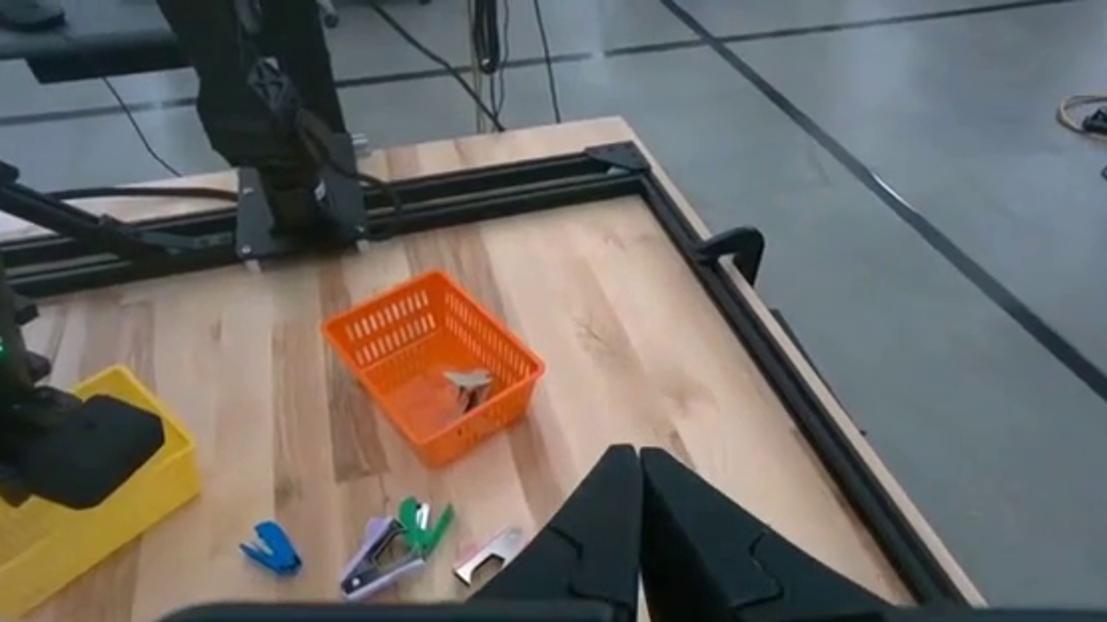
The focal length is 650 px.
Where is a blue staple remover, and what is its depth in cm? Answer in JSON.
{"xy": [278, 557], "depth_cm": 42.4}
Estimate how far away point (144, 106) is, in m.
2.596
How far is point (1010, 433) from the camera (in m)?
1.608
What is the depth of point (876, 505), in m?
0.461
